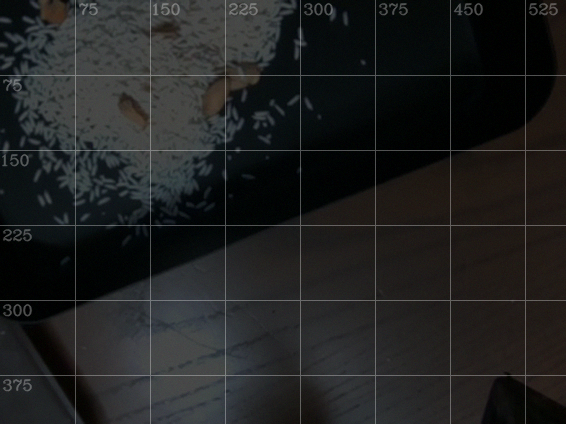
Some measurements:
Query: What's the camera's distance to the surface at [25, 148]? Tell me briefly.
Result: The distance between the lens and the surface at [25, 148] is 25.1 cm.
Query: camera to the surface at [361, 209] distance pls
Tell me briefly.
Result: The range from the camera to the surface at [361, 209] is 28.4 cm.
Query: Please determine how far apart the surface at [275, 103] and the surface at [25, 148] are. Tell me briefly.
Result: Measured point to point, the surface at [275, 103] and the surface at [25, 148] are 12.6 cm apart.
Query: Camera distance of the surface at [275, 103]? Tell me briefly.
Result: From the lens, the surface at [275, 103] is about 26.2 cm away.
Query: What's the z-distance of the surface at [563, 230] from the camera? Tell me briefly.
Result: Seen from the camera, the surface at [563, 230] lies at a depth of 30.1 cm.
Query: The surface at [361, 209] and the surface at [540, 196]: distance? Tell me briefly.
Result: The Euclidean distance from the surface at [361, 209] to the surface at [540, 196] measures 9.4 cm.
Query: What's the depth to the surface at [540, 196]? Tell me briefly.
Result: The distance between the lens and the surface at [540, 196] is 29.5 cm.
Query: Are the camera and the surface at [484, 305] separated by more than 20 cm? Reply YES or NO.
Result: YES
